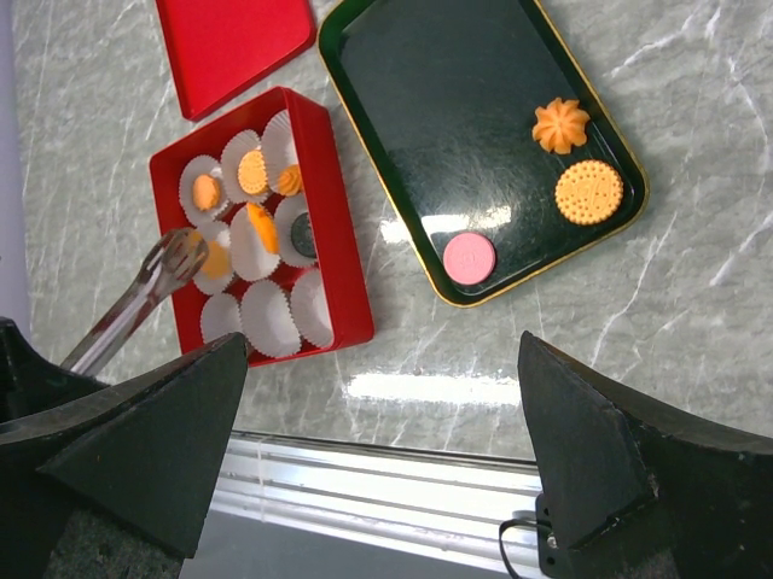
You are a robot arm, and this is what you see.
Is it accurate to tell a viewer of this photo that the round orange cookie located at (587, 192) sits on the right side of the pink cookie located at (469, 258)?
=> yes
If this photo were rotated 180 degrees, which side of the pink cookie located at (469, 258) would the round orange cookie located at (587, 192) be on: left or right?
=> left
